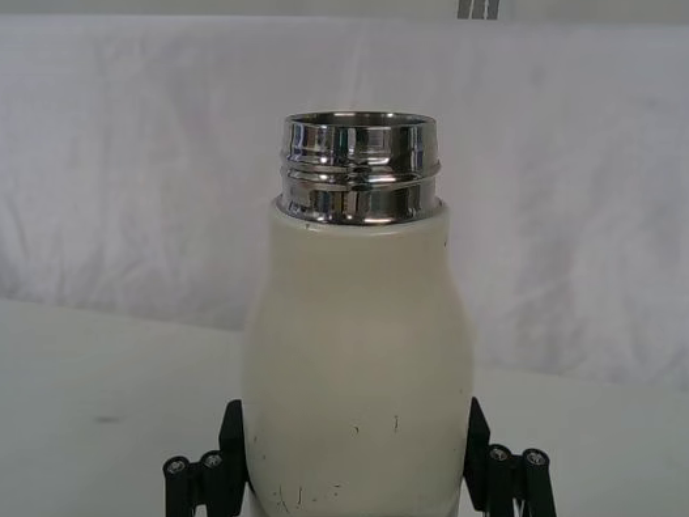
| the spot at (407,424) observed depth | 133 mm |
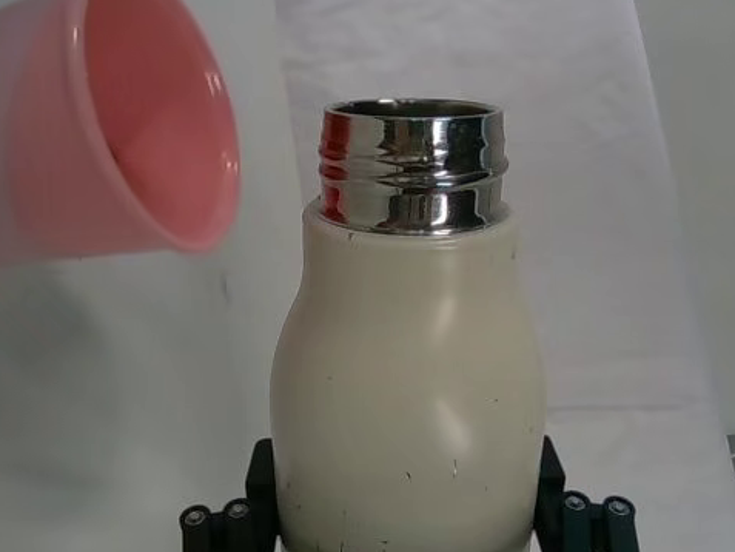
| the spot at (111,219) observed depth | 124 mm |
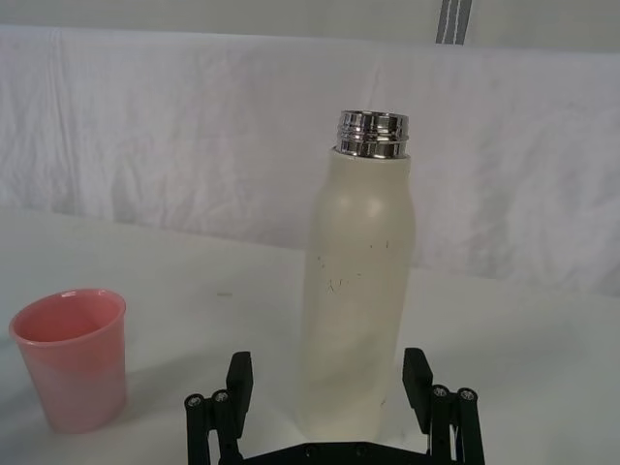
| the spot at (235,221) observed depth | 677 mm |
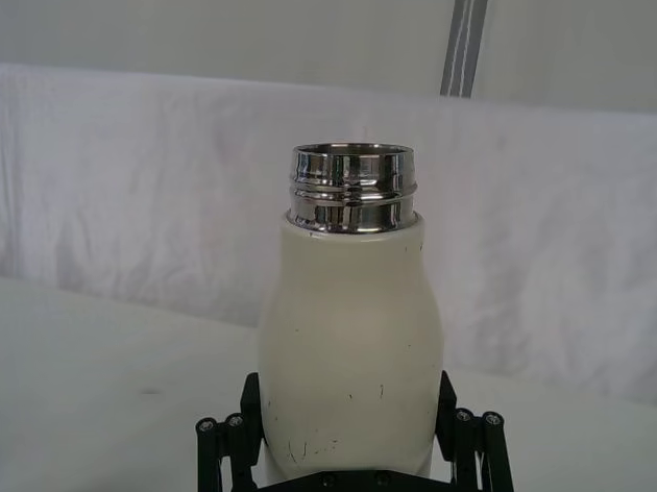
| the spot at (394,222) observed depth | 126 mm |
